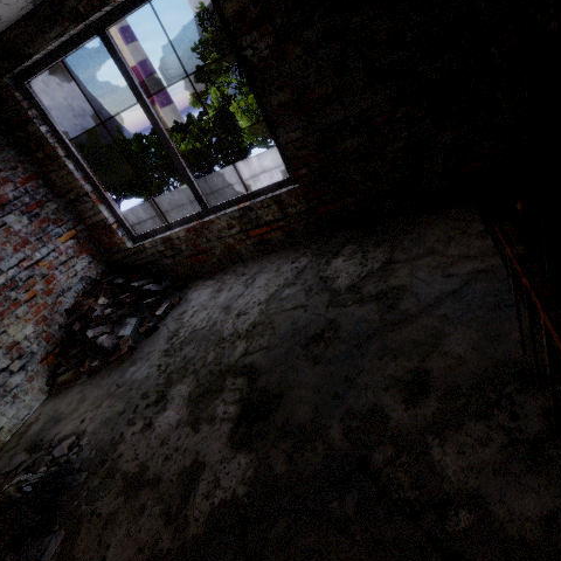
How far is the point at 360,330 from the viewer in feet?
9.22

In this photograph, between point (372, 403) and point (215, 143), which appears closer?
point (372, 403)

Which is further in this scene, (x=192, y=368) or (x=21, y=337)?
(x=21, y=337)

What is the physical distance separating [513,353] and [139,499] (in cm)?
246

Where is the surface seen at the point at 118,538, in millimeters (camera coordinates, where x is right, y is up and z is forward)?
(-944, -1521, 2246)

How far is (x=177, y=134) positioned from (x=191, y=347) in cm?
2176

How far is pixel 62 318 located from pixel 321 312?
129 inches

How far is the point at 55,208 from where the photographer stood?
5016 millimetres

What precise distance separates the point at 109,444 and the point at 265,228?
2.81 meters

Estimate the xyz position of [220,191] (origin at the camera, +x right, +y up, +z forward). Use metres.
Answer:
(-3.20, 4.89, 21.09)

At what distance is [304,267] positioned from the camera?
4.14 m

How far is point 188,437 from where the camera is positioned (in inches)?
106

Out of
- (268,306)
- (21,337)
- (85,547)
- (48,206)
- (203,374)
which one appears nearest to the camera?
(85,547)

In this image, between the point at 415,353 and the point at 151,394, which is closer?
the point at 415,353

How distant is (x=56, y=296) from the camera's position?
471 centimetres

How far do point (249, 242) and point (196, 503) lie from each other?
3.21m

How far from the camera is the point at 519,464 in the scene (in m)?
1.55

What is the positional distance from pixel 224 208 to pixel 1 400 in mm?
3066

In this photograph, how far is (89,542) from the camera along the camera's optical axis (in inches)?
91.3

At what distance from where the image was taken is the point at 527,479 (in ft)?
4.88

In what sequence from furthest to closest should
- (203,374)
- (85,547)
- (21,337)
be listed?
1. (21,337)
2. (203,374)
3. (85,547)

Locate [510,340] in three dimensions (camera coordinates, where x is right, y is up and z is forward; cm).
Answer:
(137, -36, 210)

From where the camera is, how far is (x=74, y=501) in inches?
106
